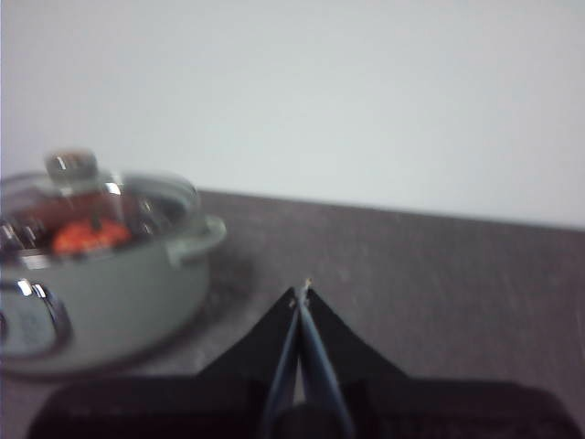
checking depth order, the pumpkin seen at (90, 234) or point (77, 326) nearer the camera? Point (77, 326)
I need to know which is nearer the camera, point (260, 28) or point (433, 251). Point (433, 251)
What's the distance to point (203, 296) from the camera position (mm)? Roughly 470 millimetres
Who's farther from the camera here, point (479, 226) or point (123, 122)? Point (123, 122)
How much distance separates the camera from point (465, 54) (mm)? Roughly 672 millimetres
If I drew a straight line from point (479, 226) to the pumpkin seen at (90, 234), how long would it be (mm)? Roughly 613 millimetres
